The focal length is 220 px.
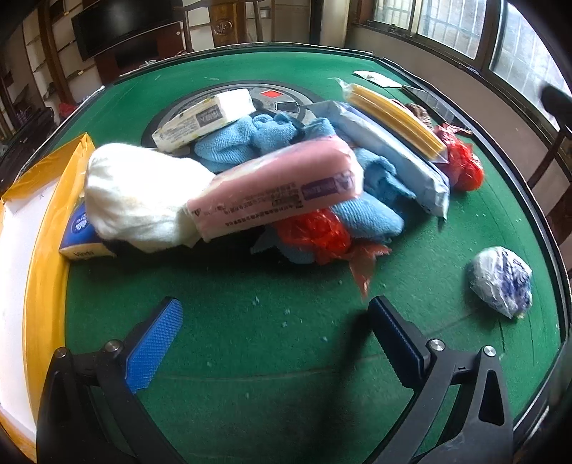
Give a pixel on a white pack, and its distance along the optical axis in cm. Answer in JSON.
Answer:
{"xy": [204, 118], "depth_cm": 12.7}

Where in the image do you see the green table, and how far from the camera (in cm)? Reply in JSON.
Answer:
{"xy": [250, 357], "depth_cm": 9.7}

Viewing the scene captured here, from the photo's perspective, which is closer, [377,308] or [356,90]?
[377,308]

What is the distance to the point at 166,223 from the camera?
9.2 cm

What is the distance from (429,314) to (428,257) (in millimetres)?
41

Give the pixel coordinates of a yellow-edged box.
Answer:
(39, 228)

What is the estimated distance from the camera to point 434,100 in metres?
0.275

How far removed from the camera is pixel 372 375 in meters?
0.090

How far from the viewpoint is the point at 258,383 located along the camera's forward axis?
9.0 centimetres

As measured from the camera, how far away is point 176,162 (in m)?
0.098

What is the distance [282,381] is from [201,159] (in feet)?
0.473

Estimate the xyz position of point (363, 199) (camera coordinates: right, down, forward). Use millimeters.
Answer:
(43, -17, 100)

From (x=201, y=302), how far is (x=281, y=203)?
70mm

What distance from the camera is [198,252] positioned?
128 millimetres

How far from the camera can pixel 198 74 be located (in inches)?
12.72

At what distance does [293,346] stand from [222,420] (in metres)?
0.055

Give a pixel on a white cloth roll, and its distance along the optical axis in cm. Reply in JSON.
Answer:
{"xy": [143, 196], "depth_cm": 8.2}

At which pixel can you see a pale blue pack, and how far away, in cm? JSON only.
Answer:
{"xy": [393, 154], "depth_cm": 10.6}

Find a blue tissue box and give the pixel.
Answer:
(82, 232)

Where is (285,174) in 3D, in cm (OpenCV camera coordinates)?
(0.4, -2.3, 8.0)

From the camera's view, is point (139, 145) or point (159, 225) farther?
point (139, 145)

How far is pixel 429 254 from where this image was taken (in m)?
0.127
